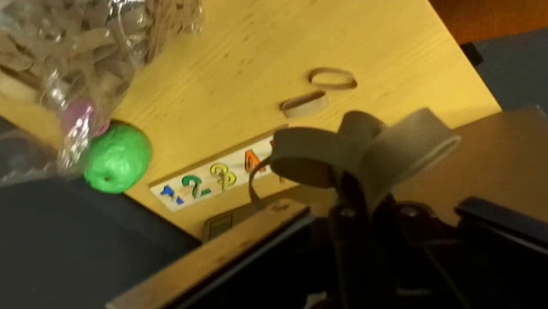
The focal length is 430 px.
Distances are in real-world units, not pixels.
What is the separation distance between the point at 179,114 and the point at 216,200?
0.149 m

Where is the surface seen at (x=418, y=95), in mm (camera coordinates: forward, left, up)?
(499, -167, 69)

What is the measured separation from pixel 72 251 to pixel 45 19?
1.215 feet

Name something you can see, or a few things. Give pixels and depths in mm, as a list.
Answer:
- worktop (253, 42): 459 mm

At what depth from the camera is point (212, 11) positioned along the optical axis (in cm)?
43.8

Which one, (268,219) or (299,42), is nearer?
(268,219)

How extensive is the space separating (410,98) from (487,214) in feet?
1.336

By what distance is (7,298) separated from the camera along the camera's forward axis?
482 mm

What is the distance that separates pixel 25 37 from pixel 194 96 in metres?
0.246

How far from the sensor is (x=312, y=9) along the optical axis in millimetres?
434

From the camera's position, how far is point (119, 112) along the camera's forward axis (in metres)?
0.518

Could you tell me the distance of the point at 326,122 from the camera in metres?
0.525

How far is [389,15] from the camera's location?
438 mm

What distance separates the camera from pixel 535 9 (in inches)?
18.09

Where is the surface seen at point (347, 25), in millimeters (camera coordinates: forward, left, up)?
(445, -75, 133)

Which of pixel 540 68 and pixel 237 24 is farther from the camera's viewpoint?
pixel 540 68

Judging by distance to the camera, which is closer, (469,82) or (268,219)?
(268,219)

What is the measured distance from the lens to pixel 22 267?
0.508 meters
